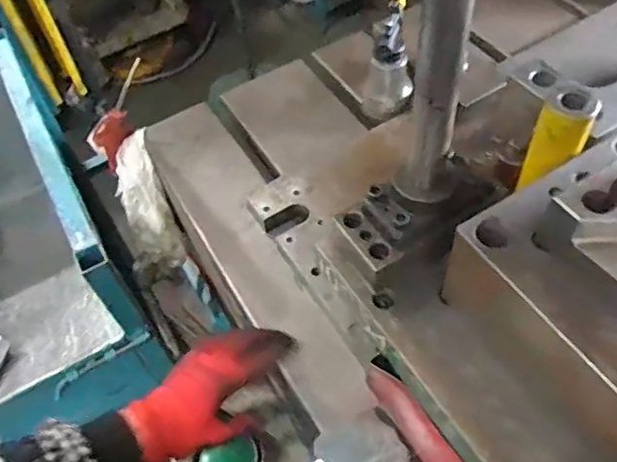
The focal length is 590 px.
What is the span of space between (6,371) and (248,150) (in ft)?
2.256

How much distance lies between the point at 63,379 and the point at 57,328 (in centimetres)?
28.5

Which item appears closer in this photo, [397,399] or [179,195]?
[397,399]

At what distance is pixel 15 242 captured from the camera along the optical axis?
1259 millimetres

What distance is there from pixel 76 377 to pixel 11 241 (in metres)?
0.479

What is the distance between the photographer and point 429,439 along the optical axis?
52.4 centimetres

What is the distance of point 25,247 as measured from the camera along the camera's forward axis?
4.110ft

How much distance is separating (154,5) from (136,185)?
2.101 m

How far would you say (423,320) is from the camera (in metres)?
0.566

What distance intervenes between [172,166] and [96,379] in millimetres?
381

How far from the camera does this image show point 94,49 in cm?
246.4

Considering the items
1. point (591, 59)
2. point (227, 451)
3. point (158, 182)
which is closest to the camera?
point (227, 451)

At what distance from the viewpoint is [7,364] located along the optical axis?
111.6 cm

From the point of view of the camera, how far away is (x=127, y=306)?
89.4 centimetres

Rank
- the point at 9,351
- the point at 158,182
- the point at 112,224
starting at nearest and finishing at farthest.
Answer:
the point at 158,182
the point at 9,351
the point at 112,224

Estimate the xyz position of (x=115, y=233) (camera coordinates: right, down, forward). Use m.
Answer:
(-0.514, 0.007, 1.549)

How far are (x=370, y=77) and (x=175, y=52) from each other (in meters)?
2.218

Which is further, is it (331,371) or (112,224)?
(112,224)

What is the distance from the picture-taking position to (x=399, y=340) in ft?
1.687

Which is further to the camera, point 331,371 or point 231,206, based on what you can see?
point 231,206

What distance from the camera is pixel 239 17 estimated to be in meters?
2.738

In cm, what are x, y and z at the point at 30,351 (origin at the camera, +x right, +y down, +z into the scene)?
(-55.1, 23.9, 115.1)

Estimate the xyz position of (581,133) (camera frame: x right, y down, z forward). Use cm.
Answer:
(21.7, -7.8, 47.6)
